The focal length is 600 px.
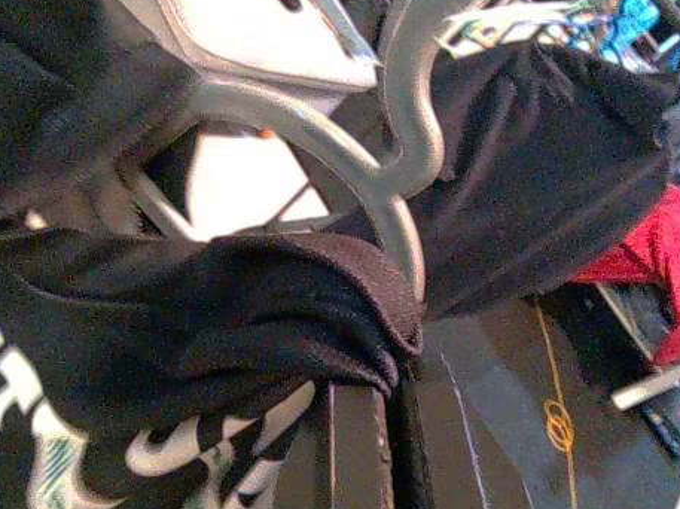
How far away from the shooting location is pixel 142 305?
0.400ft

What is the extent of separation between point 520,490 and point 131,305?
3.52 inches

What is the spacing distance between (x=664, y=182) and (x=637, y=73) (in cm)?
14.5

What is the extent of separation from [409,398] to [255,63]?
1.054 meters

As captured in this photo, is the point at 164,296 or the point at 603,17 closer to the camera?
the point at 164,296

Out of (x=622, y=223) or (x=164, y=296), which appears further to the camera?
(x=622, y=223)

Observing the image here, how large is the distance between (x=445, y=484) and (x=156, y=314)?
74 mm

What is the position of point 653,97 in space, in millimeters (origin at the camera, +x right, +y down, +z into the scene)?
(389, -194, 751)

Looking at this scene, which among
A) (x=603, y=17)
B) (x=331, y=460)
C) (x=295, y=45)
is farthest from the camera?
(x=295, y=45)

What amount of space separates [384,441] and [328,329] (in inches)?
0.78

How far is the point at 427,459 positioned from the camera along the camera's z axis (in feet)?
0.241

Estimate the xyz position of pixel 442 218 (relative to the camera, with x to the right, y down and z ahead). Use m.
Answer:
(0.145, -0.051, 0.852)

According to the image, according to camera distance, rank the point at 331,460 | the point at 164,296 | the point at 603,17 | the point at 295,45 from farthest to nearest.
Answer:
the point at 295,45, the point at 603,17, the point at 164,296, the point at 331,460

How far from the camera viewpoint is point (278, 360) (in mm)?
92

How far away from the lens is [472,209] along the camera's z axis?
0.850 metres

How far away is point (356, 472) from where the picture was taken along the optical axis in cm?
7.1

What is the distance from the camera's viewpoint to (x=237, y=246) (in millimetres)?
108

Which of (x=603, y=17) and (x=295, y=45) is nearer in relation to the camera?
(x=603, y=17)

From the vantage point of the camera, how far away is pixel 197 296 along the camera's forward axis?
0.116 metres

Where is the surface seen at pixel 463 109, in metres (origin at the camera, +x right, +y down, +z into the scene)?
(0.163, -0.192, 0.802)

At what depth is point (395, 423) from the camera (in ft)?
0.272

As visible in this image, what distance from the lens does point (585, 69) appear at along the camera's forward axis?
0.772 m
